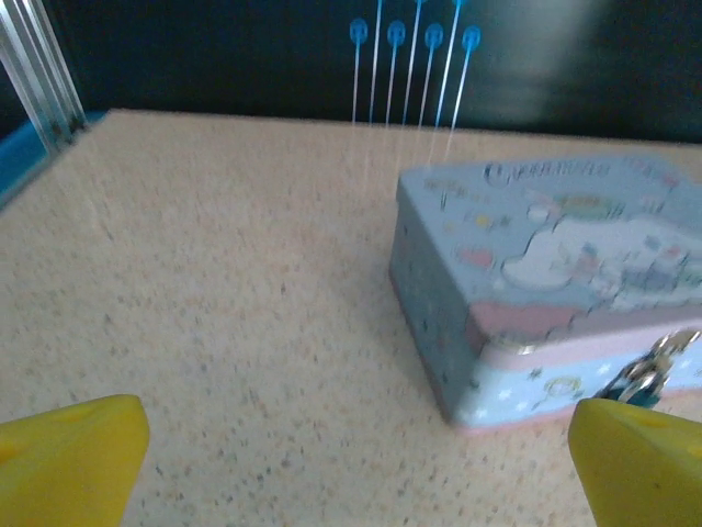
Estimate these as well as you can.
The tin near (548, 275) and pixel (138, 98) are 46.3 centimeters apart.
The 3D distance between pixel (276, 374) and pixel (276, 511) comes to 6.7 centimeters.
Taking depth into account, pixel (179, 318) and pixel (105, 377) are 4.8 centimeters apart.
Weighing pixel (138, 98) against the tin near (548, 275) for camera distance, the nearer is the tin near (548, 275).
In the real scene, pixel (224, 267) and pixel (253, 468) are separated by 13.6 centimeters, point to point.
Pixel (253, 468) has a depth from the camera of 19.1 centimeters.
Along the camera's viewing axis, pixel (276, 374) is 22.7 centimeters out.
